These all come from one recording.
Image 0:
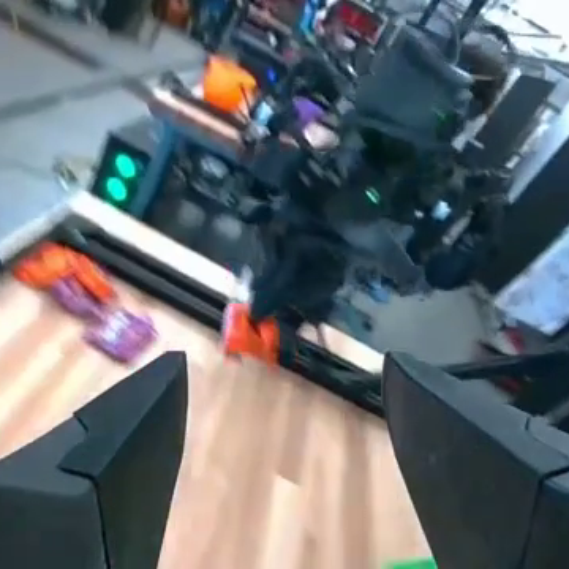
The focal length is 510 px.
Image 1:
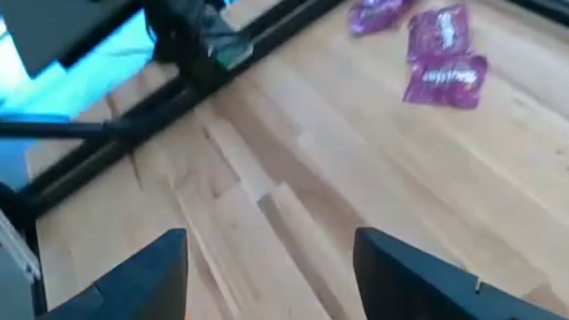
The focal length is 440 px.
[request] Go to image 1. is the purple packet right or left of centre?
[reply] right
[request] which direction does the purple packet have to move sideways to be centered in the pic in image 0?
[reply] right
